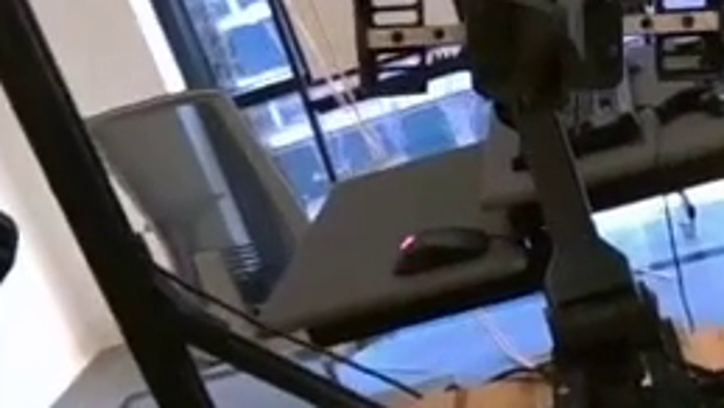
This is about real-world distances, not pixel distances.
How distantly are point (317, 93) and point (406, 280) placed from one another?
8.151 ft

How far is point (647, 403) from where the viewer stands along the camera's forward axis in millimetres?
709

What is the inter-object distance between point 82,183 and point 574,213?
0.39 metres

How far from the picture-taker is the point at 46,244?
379.6cm

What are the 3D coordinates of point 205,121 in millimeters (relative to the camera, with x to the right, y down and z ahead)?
(-335, -176, 2063)

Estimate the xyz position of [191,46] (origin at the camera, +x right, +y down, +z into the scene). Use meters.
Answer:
(-0.672, -0.627, 3.830)

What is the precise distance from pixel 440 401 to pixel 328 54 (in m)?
2.61

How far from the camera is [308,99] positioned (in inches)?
140.08

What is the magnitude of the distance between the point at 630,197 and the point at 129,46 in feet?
9.98

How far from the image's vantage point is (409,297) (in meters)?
1.08

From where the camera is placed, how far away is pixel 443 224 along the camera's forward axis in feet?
4.07

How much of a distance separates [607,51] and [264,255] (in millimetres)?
1904

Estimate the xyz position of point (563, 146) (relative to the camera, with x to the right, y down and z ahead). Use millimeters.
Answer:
(173, -48, 769)

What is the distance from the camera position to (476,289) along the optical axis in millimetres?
1060

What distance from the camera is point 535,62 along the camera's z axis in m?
0.43

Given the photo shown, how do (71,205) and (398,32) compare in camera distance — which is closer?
(398,32)

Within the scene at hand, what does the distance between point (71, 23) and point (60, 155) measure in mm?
3141

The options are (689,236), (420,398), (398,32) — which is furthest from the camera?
(689,236)

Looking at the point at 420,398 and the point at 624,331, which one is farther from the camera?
the point at 420,398

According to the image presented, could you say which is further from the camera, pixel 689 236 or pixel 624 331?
pixel 689 236

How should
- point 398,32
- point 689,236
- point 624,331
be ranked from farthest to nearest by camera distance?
point 689,236
point 624,331
point 398,32

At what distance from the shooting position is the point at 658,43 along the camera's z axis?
1.501 ft

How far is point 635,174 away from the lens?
0.99 m
